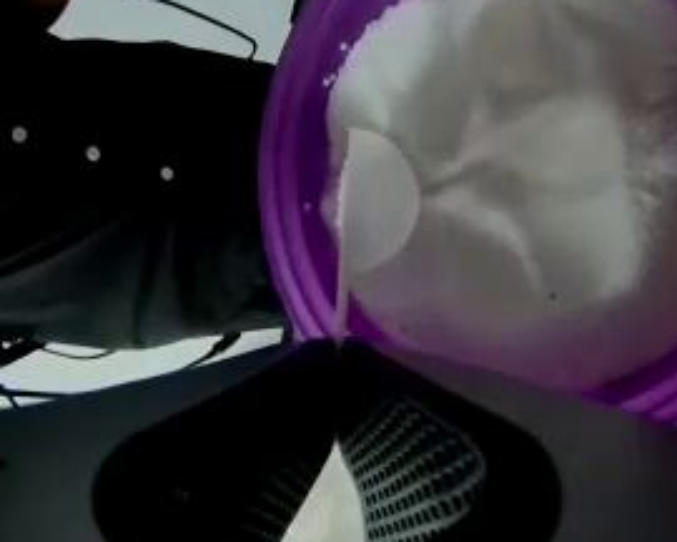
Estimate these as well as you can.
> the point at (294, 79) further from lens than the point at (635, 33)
yes
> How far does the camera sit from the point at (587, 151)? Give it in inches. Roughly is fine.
roughly 4 in
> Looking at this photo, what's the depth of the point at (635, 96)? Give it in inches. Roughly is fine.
roughly 3 in
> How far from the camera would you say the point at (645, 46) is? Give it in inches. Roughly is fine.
roughly 3 in
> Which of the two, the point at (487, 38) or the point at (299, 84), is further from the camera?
the point at (299, 84)
